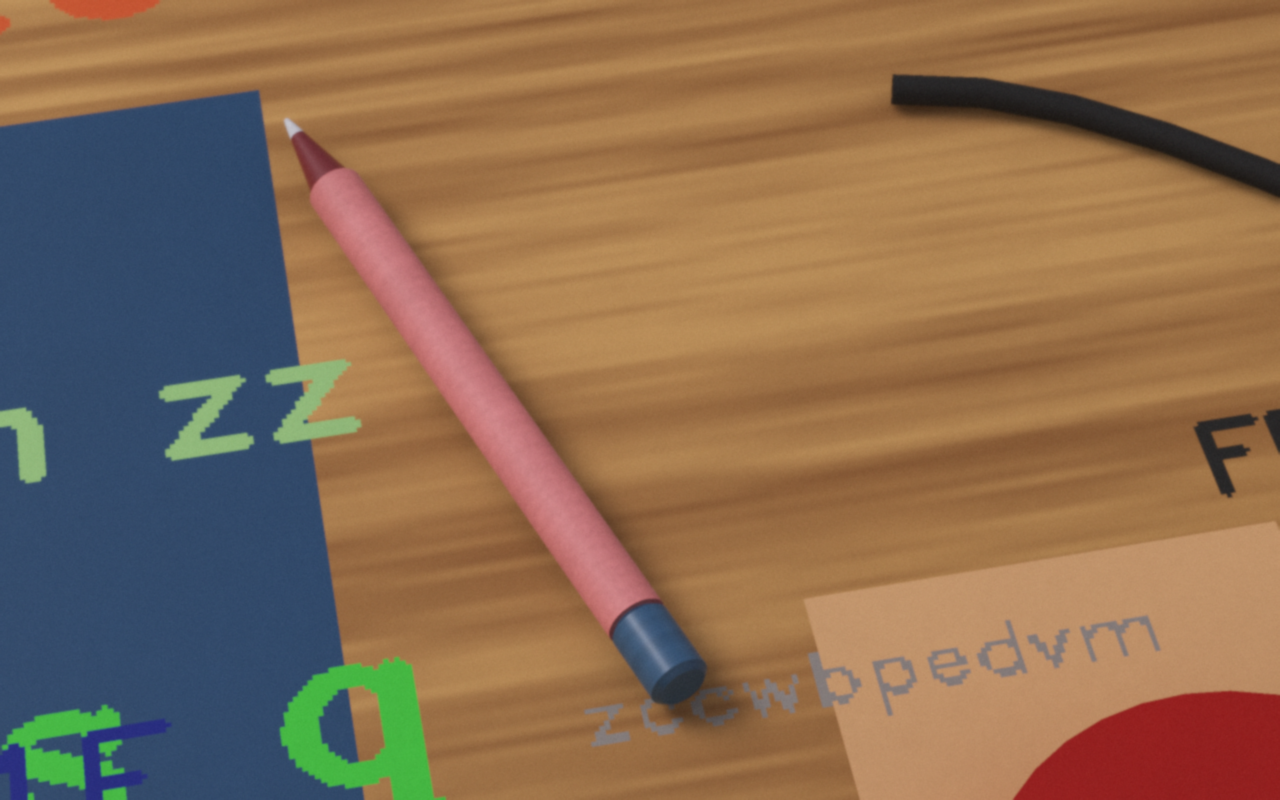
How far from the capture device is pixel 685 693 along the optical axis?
379mm

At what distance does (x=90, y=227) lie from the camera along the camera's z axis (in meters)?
0.44

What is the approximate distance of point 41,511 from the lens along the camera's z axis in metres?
0.40

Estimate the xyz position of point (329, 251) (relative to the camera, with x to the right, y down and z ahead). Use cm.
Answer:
(-4.9, -2.3, 43.6)

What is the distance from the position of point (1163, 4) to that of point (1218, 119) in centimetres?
2.8

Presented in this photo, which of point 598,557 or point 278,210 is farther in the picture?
point 278,210

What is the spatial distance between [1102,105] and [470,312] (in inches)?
4.24

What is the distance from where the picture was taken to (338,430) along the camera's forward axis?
41.3 cm

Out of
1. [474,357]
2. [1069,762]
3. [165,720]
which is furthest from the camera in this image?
[474,357]

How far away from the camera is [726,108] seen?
1.493 feet

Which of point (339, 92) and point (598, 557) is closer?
point (598, 557)

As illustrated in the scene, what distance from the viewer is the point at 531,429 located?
40.2cm

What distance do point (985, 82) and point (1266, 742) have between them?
0.14 metres

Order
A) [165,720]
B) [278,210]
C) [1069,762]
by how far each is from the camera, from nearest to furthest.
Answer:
[1069,762] < [165,720] < [278,210]

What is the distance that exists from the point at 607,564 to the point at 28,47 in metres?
0.15

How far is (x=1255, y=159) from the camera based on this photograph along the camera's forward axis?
43.9cm

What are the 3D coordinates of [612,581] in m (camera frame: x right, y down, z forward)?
(-0.004, 0.025, 0.384)

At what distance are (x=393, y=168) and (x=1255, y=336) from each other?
5.44 inches

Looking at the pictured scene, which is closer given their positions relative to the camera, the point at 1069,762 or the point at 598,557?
the point at 1069,762

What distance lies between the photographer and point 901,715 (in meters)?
0.38

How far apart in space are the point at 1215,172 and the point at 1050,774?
0.426 feet

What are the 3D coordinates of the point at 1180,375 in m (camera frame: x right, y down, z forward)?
(0.081, -0.004, 0.417)

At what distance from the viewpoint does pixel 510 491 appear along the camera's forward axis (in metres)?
0.40
